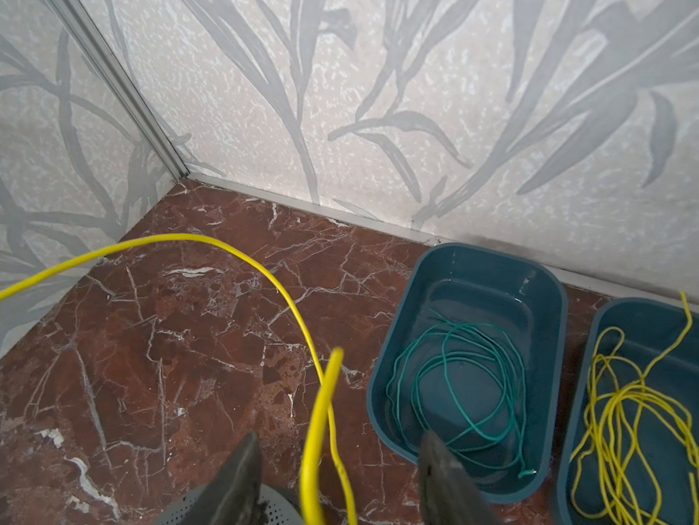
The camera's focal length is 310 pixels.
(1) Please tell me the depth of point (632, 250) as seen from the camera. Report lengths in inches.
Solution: I'd say 15.6 inches.
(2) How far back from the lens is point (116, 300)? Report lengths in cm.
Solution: It's roughly 53.3 centimetres from the lens.
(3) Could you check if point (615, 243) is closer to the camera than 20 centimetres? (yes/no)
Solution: no
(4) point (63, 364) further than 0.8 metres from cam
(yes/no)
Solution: no
